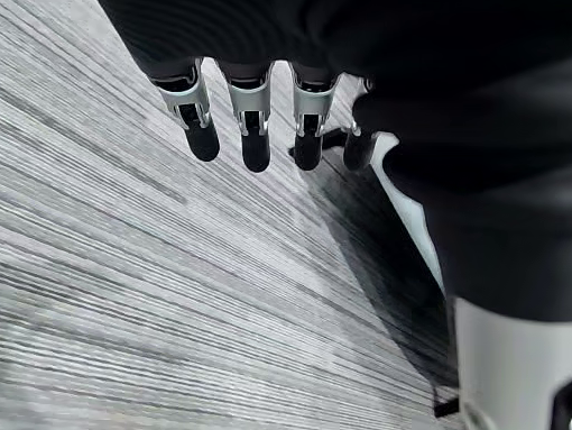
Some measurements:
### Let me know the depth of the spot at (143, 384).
~34.2 centimetres

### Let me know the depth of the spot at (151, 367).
~35.6 centimetres

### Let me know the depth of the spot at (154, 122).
~47.0 centimetres

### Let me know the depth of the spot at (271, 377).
~48.9 centimetres

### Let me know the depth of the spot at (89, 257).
~34.5 centimetres

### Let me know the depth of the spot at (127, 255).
~37.9 centimetres

